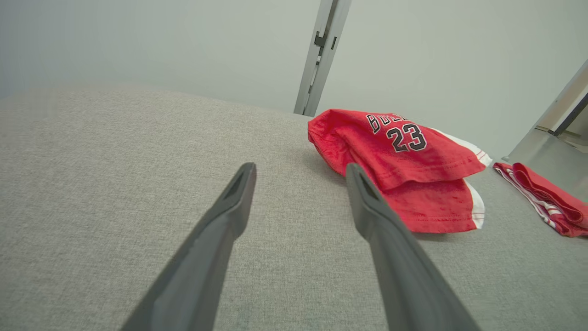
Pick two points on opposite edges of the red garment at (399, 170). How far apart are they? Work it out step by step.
Real size ~ 20.7 cm
Opposite edges: (308, 136), (482, 202)
Apparent size = sqrt((482 - 308)**2 + (202 - 136)**2) = 186 px
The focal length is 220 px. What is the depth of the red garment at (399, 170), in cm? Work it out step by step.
Distance = focal length * real size / apparent size = 220 * 20.7 / 186 = 24.5 cm
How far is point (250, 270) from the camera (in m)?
0.179
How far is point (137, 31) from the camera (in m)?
0.580
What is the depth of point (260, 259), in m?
0.187
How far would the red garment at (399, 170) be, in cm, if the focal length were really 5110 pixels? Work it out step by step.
Distance = focal length * real size / apparent size = 5110 * 20.7 / 186 = 568.7 cm
